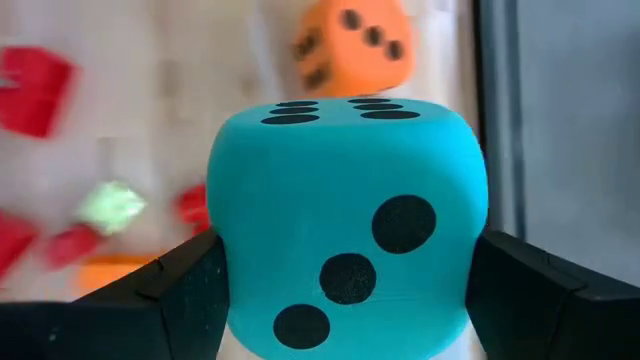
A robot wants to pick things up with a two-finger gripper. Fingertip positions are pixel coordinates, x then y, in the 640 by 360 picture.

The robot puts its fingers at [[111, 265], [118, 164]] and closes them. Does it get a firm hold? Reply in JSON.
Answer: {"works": false, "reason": "blocked"}

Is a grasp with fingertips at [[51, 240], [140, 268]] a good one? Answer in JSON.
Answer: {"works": false, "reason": "blocked"}

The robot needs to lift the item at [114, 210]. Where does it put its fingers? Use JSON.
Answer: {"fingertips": [[42, 252], [153, 197]]}

